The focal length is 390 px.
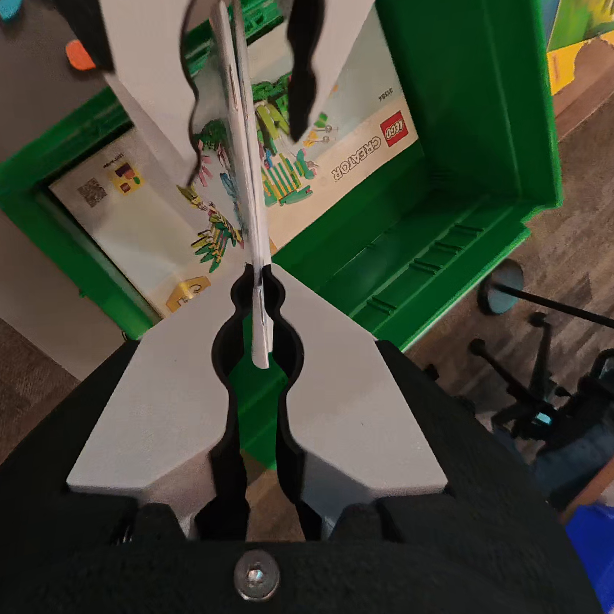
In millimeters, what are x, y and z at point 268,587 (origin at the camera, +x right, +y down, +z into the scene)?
(-6, 37, 52)

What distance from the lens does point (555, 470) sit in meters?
1.347

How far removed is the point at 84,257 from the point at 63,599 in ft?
0.632

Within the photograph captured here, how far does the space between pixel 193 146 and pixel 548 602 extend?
14.1 centimetres

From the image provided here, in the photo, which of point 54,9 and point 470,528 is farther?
point 54,9

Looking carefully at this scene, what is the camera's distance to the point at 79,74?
0.228 meters

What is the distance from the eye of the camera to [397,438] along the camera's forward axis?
75mm

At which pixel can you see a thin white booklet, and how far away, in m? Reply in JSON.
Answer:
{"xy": [248, 162], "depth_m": 0.134}

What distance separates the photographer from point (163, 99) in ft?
0.360

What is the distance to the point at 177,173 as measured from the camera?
0.475ft

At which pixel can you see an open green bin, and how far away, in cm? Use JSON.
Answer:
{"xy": [467, 61], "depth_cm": 27.9}

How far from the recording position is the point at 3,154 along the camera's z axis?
0.219m

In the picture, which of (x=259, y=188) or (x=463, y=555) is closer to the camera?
(x=463, y=555)

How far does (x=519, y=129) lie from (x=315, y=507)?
0.983 feet

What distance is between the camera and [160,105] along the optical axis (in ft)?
0.363

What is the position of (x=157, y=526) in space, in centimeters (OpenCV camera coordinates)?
(-2.3, 3.2, 5.6)

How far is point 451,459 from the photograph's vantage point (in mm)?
73

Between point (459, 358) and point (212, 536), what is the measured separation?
5.193 ft
